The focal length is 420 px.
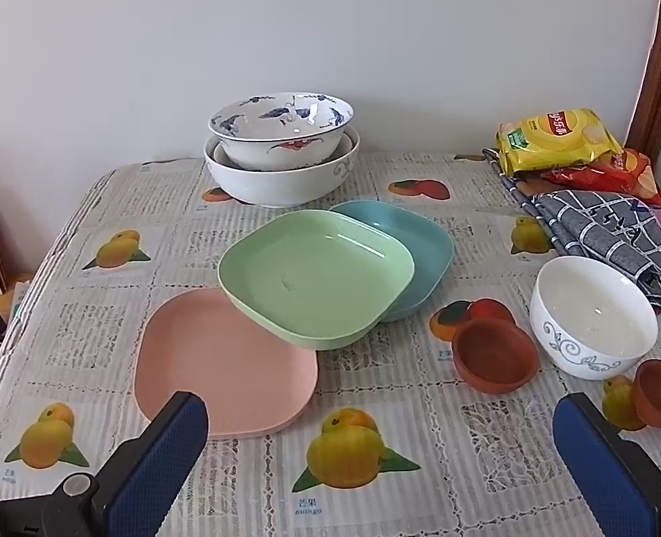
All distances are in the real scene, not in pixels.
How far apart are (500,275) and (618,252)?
0.432 feet

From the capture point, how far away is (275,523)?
0.754 feet

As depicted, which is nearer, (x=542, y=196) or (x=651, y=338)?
(x=651, y=338)

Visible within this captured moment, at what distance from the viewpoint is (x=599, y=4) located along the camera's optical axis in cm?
49.2

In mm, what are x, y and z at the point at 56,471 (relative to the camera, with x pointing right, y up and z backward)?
(-218, -152, -242)

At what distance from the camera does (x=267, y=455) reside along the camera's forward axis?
27.1 cm

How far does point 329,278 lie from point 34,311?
0.328 metres

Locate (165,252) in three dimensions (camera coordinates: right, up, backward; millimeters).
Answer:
(-185, 19, -439)

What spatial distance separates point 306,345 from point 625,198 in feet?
1.543

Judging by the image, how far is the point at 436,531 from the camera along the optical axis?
8.79 inches

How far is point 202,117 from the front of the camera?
1.928 ft

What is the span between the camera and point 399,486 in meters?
0.250

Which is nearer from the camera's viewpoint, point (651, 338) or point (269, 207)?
point (651, 338)

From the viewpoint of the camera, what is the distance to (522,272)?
414mm

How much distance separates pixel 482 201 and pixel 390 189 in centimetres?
12.6

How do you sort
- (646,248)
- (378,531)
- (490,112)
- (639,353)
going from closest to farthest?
1. (378,531)
2. (639,353)
3. (646,248)
4. (490,112)

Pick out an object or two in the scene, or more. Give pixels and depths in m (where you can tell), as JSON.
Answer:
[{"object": "patterned bowl", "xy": [284, 129]}, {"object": "folded checked cloth", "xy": [637, 241]}, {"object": "green plate", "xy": [315, 278], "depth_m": 0.361}, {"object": "blue plate", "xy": [422, 254]}, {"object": "pink plate", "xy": [215, 368], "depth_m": 0.319}, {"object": "larger white bowl", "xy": [279, 180], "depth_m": 0.440}]

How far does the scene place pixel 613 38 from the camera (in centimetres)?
52.9
